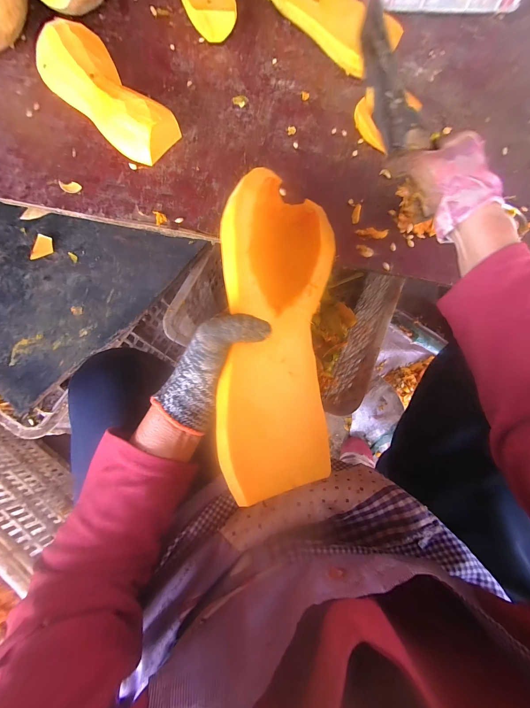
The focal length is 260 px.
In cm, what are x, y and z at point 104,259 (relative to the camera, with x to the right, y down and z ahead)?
(-27.5, -16.3, 45.5)

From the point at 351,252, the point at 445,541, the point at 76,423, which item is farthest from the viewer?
the point at 351,252

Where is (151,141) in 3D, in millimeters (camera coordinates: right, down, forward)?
(-177, -334, 414)

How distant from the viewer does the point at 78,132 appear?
1.475ft

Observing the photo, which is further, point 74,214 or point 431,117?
point 431,117

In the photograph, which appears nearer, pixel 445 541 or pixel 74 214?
pixel 445 541

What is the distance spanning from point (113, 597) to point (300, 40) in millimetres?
892

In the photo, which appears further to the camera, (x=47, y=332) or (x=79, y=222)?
(x=79, y=222)

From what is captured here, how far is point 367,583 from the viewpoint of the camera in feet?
0.576

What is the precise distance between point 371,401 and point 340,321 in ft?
0.705

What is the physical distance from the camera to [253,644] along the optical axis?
16.8 centimetres

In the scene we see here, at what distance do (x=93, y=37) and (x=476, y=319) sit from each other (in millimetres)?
761

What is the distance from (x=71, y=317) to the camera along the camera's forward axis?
428mm

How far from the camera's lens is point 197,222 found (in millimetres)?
402

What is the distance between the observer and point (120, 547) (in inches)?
8.62

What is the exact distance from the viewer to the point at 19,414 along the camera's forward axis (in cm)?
38.7

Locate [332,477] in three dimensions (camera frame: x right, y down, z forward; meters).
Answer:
(0.073, 0.133, 0.283)

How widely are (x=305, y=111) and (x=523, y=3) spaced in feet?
1.950

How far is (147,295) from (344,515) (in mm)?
410

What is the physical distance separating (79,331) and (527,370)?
0.562 m

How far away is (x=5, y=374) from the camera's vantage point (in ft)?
1.318

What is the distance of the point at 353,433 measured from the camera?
2.245ft

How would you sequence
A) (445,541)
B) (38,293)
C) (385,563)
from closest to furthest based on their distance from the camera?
(385,563)
(445,541)
(38,293)
